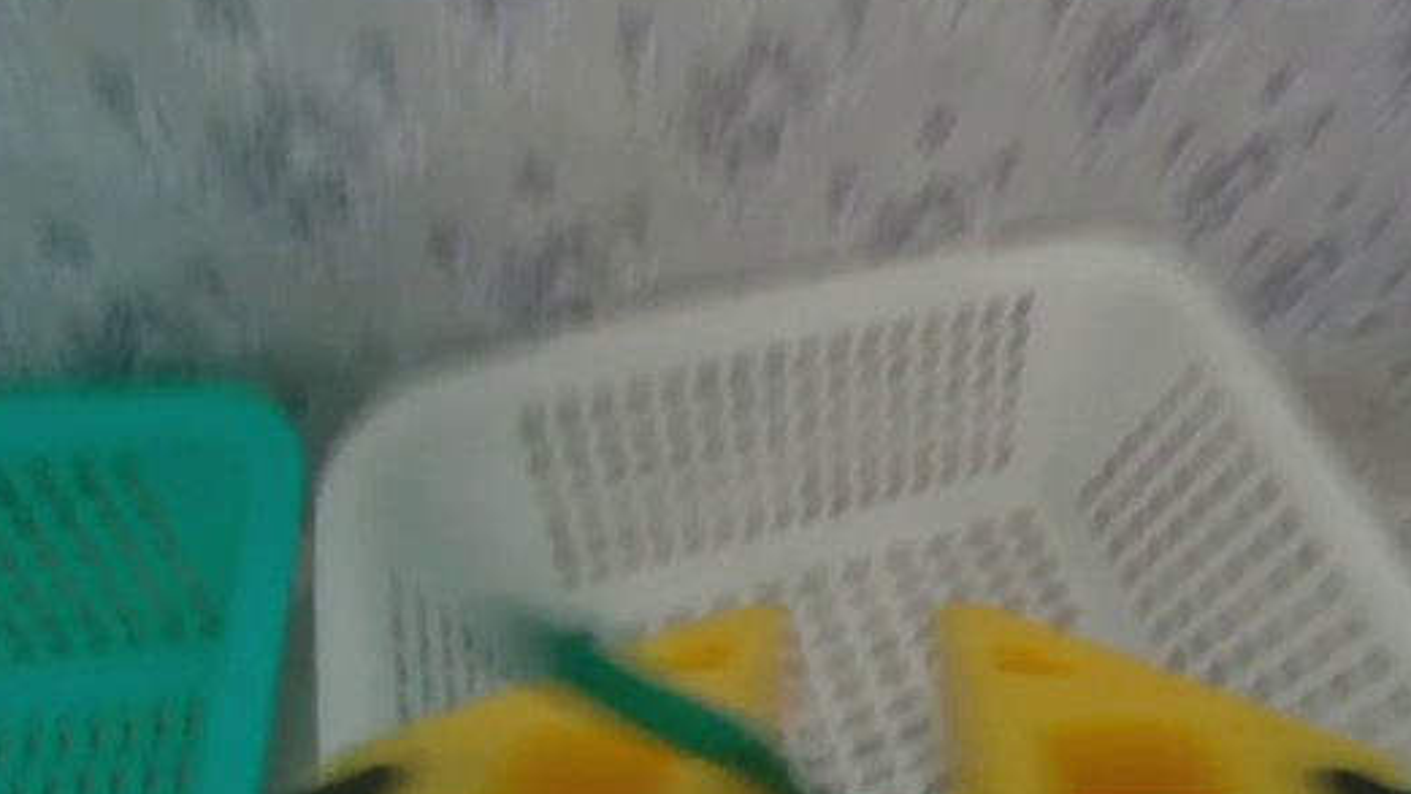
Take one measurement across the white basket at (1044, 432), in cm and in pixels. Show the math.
Actual size ≈ 28.1 cm
Opposite edges: (330, 465), (1399, 558)
Size in pixels = √((1399 − 330)² + (558 − 465)²) = 1073 px
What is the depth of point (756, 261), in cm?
34.0
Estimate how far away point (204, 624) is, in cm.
32.7
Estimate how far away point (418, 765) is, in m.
0.064
